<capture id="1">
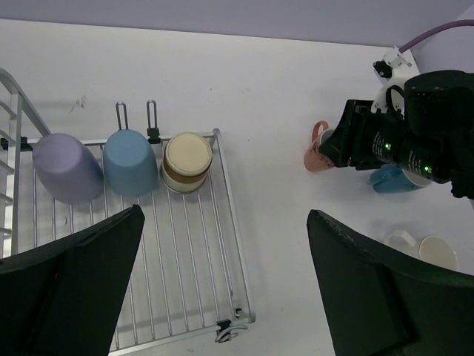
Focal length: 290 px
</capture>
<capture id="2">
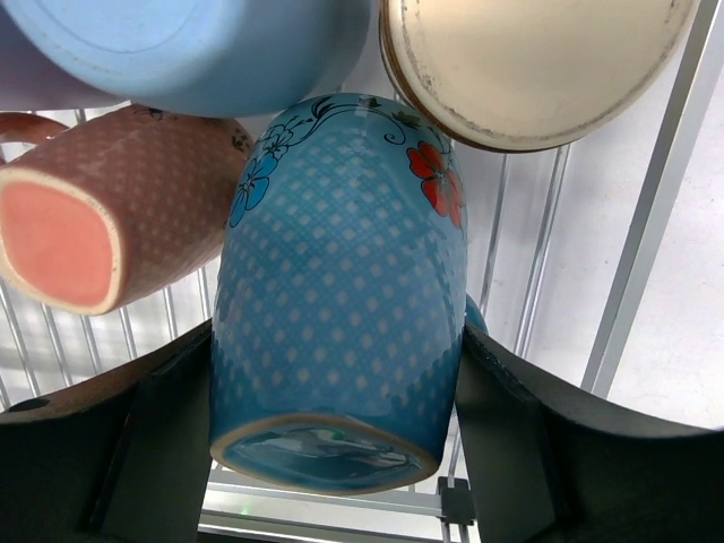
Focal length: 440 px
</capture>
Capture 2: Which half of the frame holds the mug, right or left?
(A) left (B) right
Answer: (A)
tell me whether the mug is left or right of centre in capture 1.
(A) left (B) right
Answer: (B)
